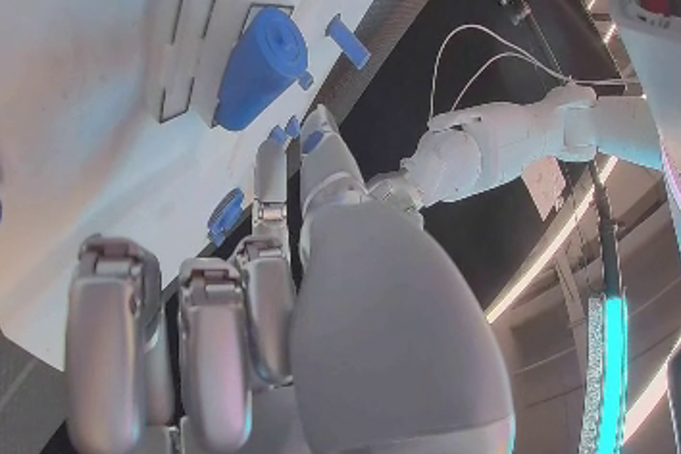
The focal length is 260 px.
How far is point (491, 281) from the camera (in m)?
1.056
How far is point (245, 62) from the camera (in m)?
0.111
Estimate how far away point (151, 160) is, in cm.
14.0
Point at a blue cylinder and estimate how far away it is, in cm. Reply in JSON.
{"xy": [270, 56], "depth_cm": 10.6}
